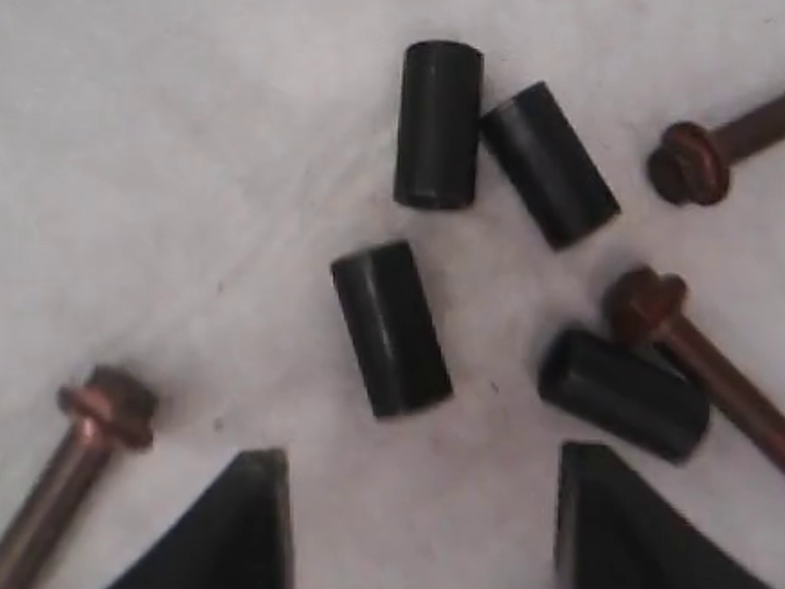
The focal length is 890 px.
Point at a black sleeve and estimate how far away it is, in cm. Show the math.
Location: (389, 328)
Endpoints: (367, 249), (416, 411)
Apparent size = √((416 - 367)² + (411 - 249)²) = 169 px
Physical size ≈ 3.4 cm
Distance from the camera = focal length × physical size / apparent size = 890 × 3.4 / 169 = 17.9 cm
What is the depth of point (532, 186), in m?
0.189
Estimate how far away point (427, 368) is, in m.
0.180
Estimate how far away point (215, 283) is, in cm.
18.6
